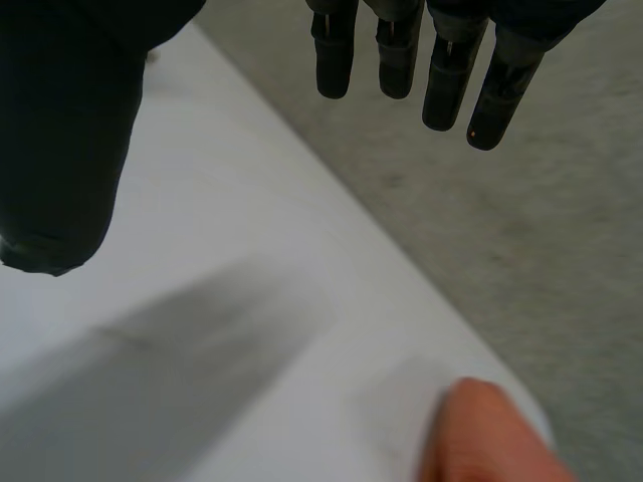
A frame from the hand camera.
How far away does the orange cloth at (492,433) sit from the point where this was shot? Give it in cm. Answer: Estimated at 31.6 cm.
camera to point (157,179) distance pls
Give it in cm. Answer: About 33.7 cm.
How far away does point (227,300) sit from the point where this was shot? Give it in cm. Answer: 29.8 cm or so.
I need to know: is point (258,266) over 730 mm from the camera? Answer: No
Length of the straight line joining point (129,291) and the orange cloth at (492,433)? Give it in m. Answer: Around 0.295 m.
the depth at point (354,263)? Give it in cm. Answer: 49.6 cm from the camera.
